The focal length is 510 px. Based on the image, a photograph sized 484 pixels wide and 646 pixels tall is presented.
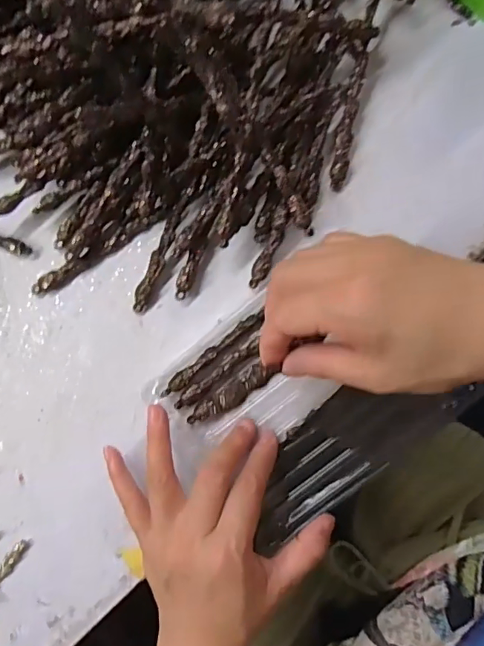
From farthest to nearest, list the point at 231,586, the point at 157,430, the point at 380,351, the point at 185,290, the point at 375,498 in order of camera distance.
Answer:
the point at 375,498 > the point at 185,290 > the point at 157,430 > the point at 231,586 > the point at 380,351

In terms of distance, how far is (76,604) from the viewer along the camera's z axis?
33.4cm

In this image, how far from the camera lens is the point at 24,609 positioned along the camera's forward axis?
0.336m

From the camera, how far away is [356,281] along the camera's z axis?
245 millimetres

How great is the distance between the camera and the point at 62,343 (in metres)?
0.372

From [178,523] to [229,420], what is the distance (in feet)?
0.262

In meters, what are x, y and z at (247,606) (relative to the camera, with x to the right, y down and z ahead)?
(0.002, 0.172, 0.298)

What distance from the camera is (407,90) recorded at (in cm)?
39.2

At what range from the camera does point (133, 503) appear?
32.6 cm

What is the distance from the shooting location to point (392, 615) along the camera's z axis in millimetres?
362

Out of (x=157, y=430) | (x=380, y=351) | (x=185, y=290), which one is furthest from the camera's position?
(x=185, y=290)

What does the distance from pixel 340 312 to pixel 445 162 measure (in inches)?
7.91

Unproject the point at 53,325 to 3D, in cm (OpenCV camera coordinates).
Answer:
(-14.5, 0.4, 37.4)

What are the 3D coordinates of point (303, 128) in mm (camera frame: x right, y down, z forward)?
(40, -134, 369)

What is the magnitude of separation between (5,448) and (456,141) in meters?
0.398

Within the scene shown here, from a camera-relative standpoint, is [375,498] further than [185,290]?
Yes

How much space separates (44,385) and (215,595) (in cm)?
19.0

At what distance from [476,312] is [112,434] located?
245 millimetres

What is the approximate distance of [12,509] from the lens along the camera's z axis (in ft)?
1.149

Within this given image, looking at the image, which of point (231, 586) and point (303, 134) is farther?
point (303, 134)

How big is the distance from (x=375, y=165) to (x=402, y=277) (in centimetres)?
17.2

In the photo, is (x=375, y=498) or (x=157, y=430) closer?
(x=157, y=430)

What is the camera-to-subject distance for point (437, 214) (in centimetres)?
37.6
